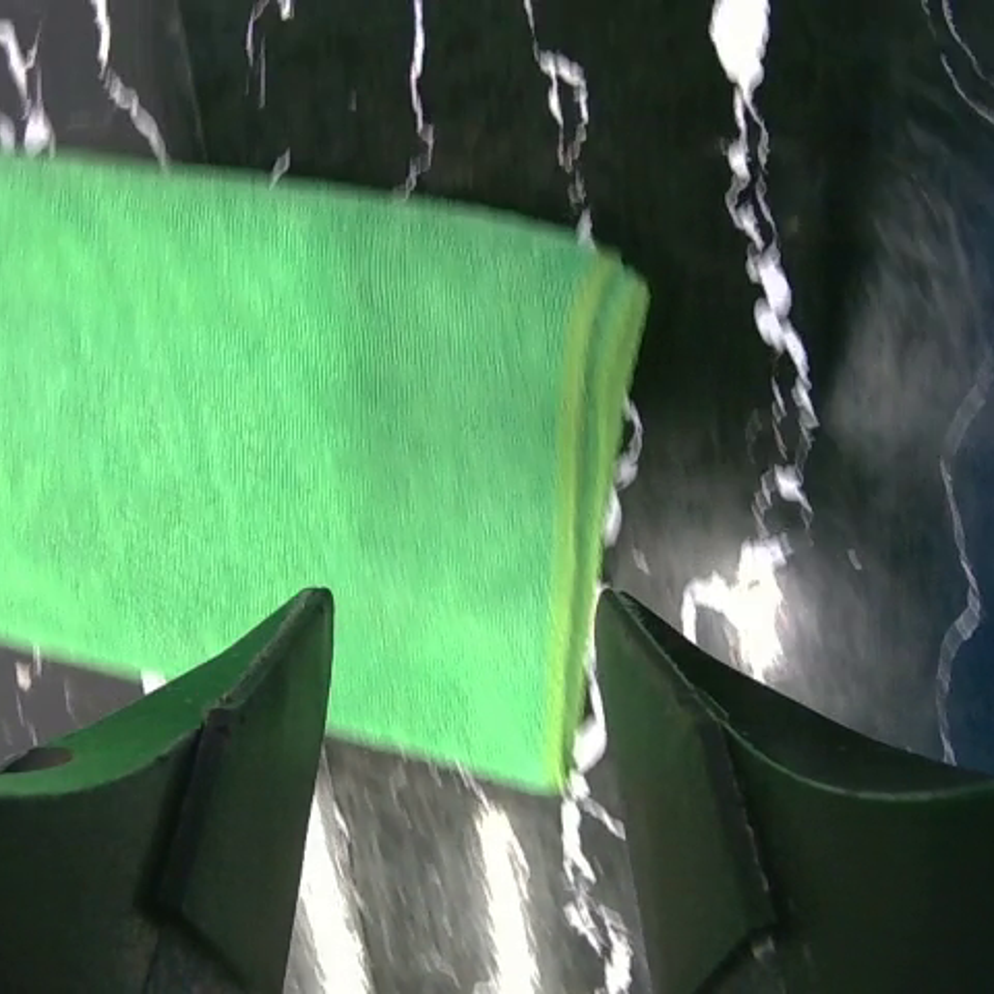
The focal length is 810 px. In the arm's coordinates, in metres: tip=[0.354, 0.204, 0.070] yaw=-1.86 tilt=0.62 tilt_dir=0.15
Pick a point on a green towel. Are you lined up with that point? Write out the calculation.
Green towel: at (121, 404)
Going straight down, the gripper lands at: (522, 530)
Offset right in the picture ≈ -0.107 m
Offset up in the picture ≈ 0.026 m
Picture right, in the arm's axes = (cos(yaw), sin(yaw)) = (cos(-1.86), sin(-1.86)) = (-0.285, -0.958)
Picture up, in the arm's axes = (-sin(yaw), cos(yaw)) = (0.958, -0.285)
Move = offset right × picture right + offset up × picture up = -0.107 × (-0.285, -0.958) + 0.026 × (0.958, -0.285) = (0.055, 0.095) m
Target = tip + move = (0.354, 0.204) + (0.055, 0.095) = (0.409, 0.299) m
Length of the move = √(0.055² + 0.095²) = 0.110 m
Lined up (within 0.02 m)? 0.110 ≥ 0.02, so no
